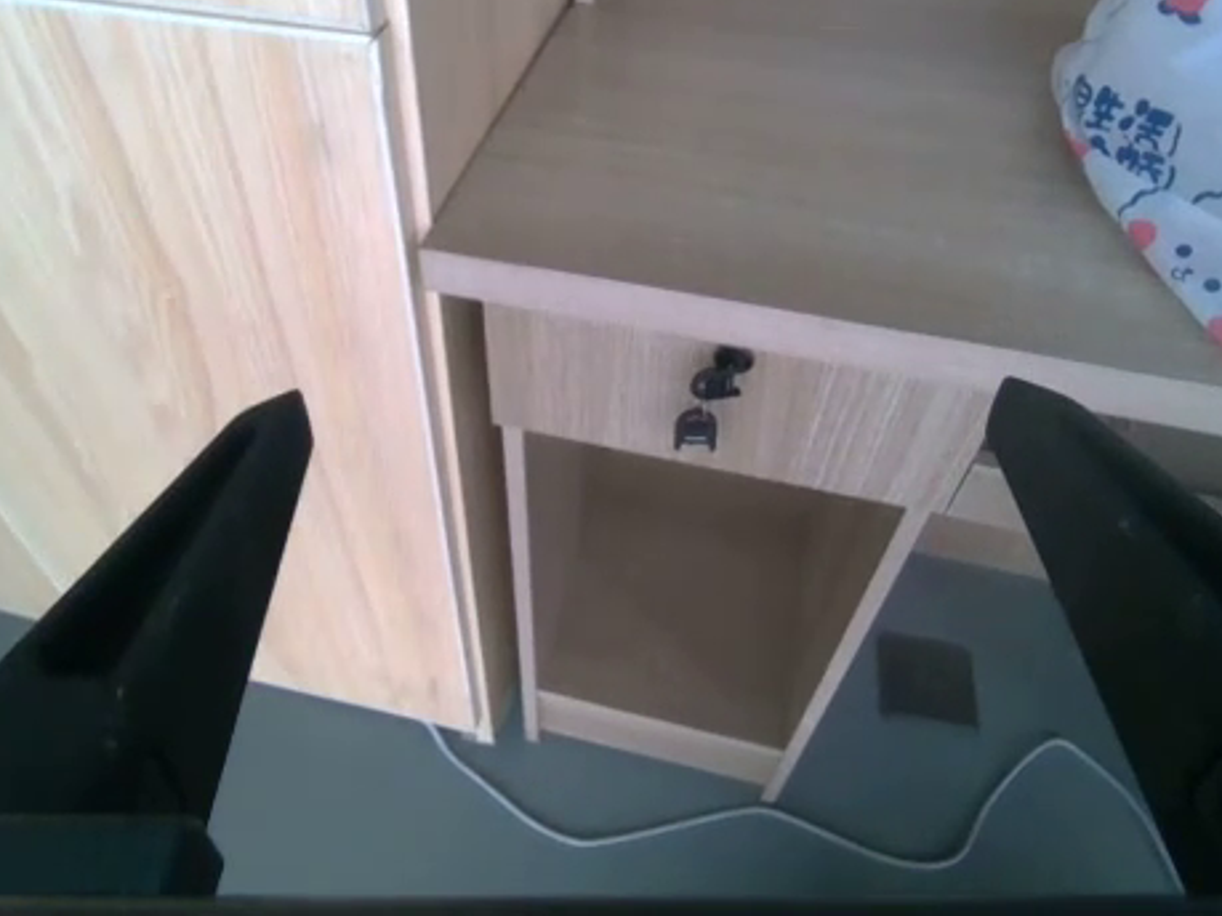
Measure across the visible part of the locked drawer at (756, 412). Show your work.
Real span ~ 28.4 cm
Opposite edges: (492, 360), (972, 455)
Span in the image = sqrt((972 - 492)**2 + (455 - 360)**2) = 489 px
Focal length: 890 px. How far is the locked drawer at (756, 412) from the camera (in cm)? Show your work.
Distance = focal length * real span / span in the image = 890 * 28.4 / 489 = 51.7 cm
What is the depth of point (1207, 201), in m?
0.447
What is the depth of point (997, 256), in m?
0.473
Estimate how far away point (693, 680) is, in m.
0.943
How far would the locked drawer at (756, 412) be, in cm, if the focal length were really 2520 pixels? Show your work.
Distance = focal length * real span / span in the image = 2520 * 28.4 / 489 = 146.4 cm
